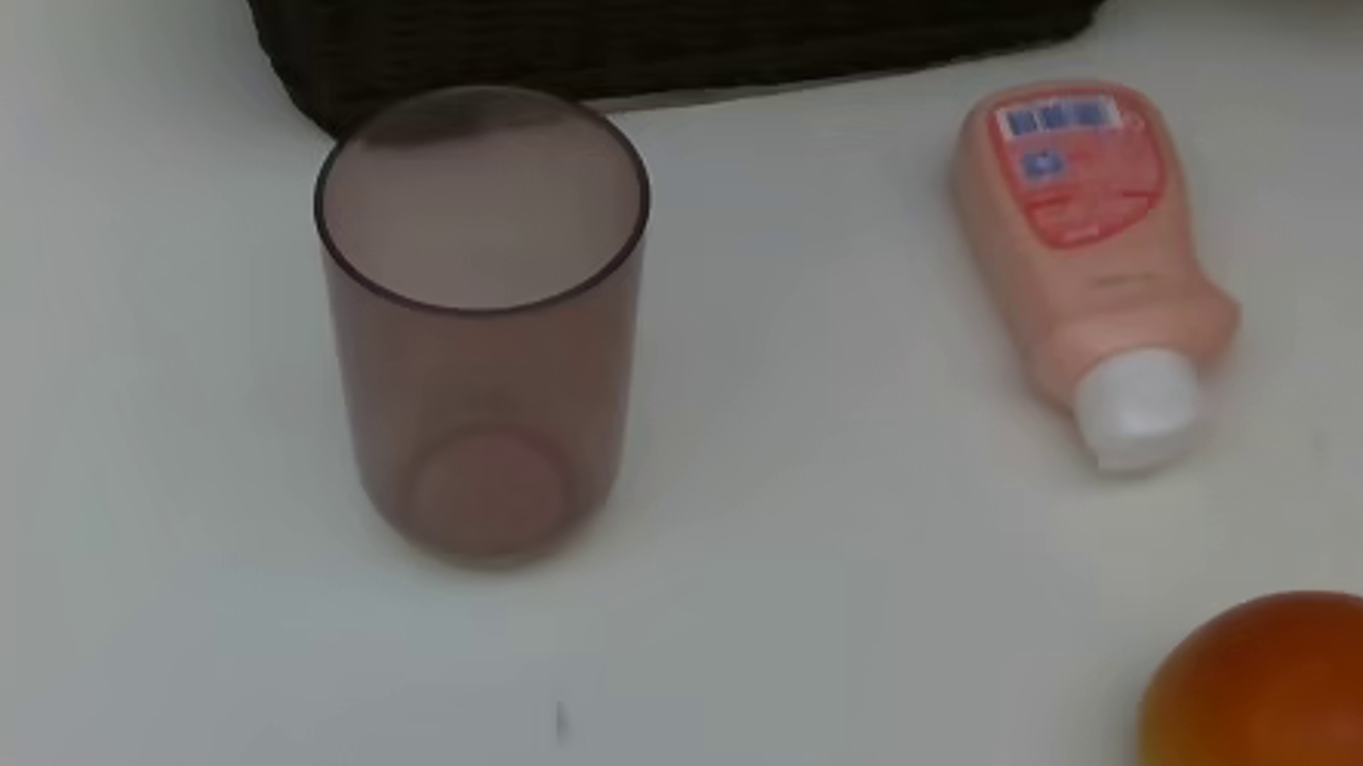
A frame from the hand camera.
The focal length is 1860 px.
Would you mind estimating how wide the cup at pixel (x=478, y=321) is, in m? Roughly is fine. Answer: 0.06
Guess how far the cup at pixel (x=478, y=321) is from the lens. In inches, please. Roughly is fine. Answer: 14
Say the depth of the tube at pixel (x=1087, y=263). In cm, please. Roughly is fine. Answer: 44
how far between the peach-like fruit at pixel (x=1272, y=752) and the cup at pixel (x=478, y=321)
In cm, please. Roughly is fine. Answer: 17
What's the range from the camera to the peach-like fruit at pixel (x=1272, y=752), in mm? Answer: 350
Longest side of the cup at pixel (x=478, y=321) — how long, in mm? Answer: 107
